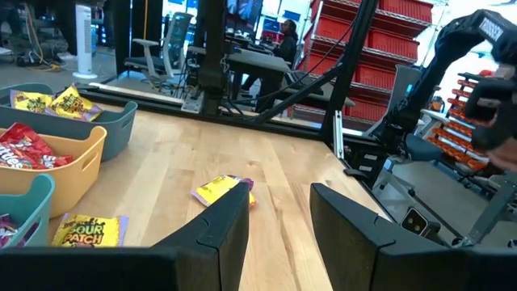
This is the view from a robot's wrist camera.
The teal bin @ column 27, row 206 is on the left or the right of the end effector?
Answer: The answer is left.
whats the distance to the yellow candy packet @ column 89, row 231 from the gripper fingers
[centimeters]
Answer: 28.7 centimeters, roughly.
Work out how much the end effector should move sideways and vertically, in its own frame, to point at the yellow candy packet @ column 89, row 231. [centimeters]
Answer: It's 20.6 centimeters left and 13.4 centimeters down in the gripper's frame.
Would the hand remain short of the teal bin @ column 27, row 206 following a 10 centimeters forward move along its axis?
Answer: Yep
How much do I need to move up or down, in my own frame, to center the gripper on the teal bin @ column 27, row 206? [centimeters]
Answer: It's 9.4 centimeters down.
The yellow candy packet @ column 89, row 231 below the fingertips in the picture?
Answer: Yep.
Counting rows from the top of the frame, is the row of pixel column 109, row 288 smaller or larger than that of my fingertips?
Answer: The row number is larger for pixel column 109, row 288.
